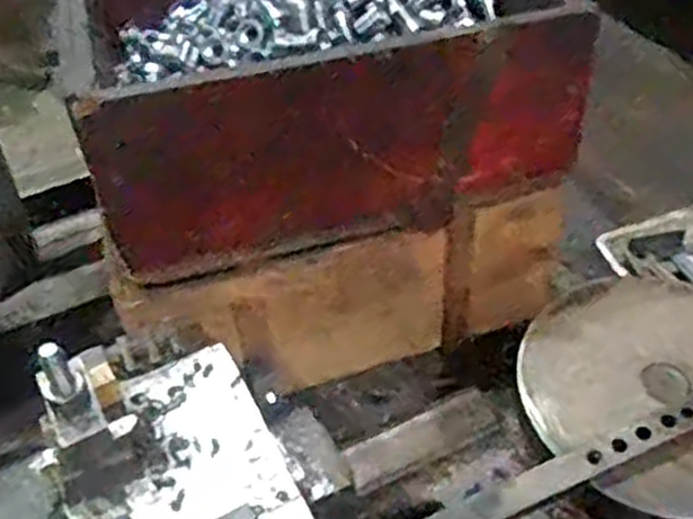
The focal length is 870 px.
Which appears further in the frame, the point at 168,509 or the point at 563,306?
the point at 563,306

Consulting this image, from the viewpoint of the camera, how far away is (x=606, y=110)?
2.29 meters

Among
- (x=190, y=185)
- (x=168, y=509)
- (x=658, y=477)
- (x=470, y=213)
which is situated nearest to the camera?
(x=168, y=509)

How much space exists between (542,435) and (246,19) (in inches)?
14.15

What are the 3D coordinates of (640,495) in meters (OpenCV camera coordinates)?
(0.171, 0.137, 0.508)

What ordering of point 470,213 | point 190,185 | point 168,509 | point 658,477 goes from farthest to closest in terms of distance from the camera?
point 470,213
point 190,185
point 658,477
point 168,509

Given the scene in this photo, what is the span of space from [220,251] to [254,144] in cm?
8.7

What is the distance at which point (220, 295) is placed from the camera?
63.5 centimetres

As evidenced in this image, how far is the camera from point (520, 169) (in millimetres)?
644

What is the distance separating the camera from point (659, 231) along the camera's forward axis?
0.81m

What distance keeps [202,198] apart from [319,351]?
185mm

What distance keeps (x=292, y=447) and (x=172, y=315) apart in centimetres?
14.5

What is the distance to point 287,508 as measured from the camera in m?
0.46

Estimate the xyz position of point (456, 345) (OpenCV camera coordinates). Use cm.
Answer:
(9.6, 7.4, 75.2)

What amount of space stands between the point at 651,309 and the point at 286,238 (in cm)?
26.5

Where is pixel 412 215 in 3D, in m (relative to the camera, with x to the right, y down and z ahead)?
(0.050, -0.033, 0.655)

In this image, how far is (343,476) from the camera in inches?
21.25

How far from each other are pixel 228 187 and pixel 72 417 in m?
0.19

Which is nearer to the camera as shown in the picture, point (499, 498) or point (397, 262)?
point (499, 498)

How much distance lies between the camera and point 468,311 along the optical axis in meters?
0.74

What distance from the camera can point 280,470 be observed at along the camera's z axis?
1.570 ft

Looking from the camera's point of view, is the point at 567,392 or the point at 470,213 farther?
the point at 470,213

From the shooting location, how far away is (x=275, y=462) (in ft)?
1.58
